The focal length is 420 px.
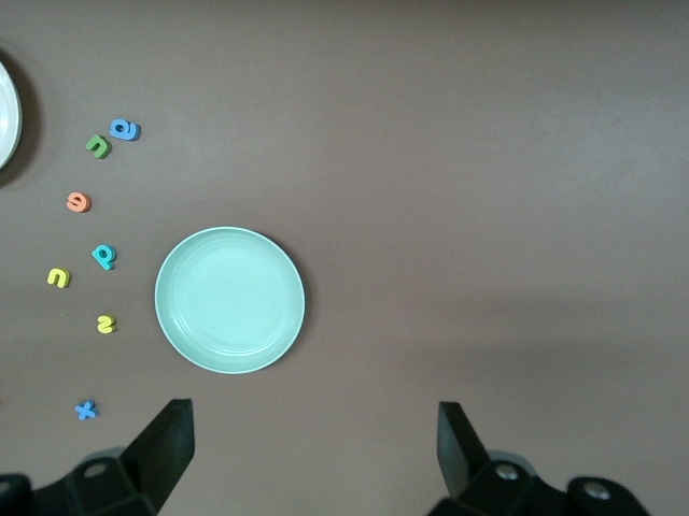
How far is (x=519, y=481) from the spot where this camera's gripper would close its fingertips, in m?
0.083

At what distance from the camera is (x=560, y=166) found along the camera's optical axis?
0.540 meters

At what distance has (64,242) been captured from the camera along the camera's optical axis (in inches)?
22.28

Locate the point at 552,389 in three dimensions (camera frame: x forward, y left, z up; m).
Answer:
(0.579, -0.288, -0.182)

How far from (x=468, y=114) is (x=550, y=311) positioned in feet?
0.939

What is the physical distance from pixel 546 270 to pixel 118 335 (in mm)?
597

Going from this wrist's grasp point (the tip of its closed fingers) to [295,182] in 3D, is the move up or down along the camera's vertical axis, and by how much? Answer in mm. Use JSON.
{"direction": "up", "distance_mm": 162}

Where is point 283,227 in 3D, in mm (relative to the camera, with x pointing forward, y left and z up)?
(558, 85, 43)

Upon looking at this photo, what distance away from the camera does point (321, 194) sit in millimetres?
551

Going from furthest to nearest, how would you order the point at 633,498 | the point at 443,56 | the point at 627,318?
the point at 627,318, the point at 443,56, the point at 633,498

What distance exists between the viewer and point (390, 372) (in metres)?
0.581

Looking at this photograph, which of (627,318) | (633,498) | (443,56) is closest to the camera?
(633,498)

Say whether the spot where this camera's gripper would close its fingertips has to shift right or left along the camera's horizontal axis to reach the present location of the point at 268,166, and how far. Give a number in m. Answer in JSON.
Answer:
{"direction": "left", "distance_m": 0.093}

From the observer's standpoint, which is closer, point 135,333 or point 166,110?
point 166,110

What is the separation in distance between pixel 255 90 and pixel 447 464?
0.516 m

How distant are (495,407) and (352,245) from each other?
1.003 feet

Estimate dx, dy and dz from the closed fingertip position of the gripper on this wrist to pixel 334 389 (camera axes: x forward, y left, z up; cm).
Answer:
(42.2, 0.8, -12.3)

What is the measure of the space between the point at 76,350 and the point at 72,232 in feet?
0.553

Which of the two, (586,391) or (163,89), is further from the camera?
(586,391)

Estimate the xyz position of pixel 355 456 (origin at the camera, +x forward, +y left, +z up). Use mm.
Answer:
(598, -12, -284)

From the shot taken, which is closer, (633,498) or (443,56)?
(633,498)

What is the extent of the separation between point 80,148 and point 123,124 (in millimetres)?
73

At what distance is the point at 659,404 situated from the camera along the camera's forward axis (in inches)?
22.78

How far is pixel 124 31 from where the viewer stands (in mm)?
530

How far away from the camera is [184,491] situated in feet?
2.009

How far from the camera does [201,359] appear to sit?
567 mm

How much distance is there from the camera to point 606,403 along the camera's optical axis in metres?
0.580
